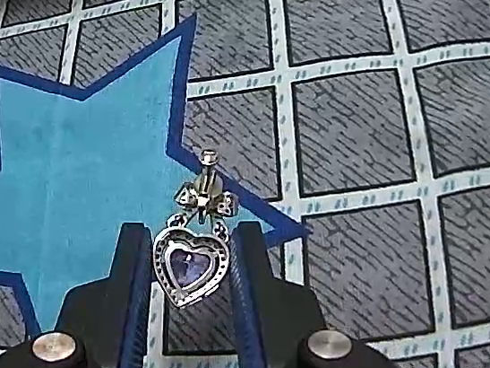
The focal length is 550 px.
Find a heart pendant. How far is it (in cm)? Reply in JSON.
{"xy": [193, 261], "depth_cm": 12.4}
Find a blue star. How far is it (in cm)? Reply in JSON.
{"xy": [93, 161], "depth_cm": 18.0}
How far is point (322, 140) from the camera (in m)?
0.16
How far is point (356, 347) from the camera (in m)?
0.07
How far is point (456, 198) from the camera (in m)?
0.14
